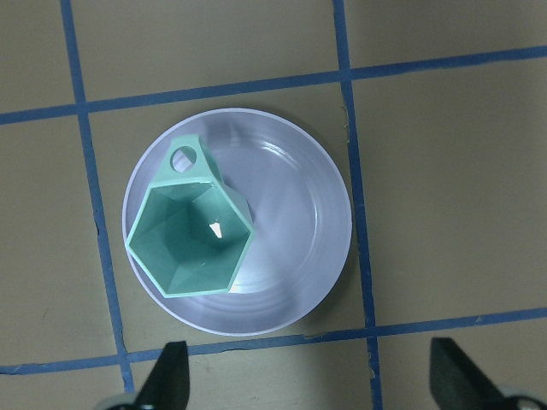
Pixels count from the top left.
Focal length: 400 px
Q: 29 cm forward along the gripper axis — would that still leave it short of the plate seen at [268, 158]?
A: no
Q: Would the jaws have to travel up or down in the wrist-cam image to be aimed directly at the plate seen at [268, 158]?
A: up
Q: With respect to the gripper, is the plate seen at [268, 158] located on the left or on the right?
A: left
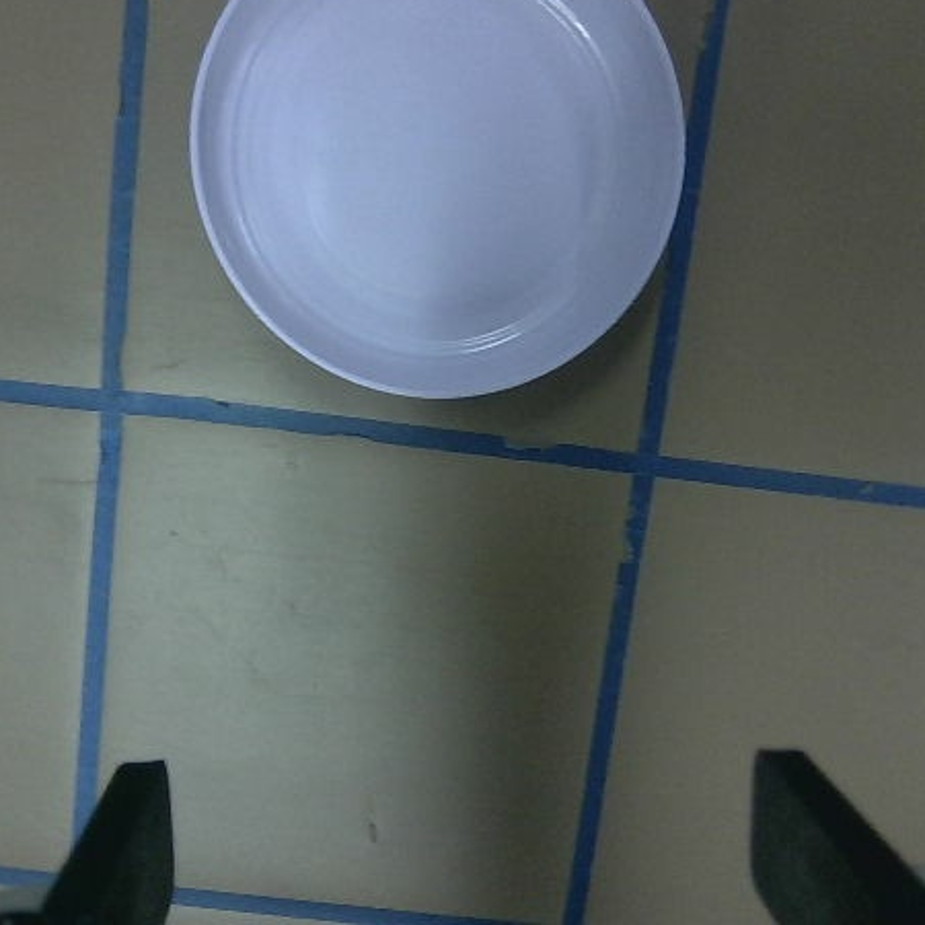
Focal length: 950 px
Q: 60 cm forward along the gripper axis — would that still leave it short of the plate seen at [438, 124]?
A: no
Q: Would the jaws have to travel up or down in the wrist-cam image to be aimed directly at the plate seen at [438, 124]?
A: up
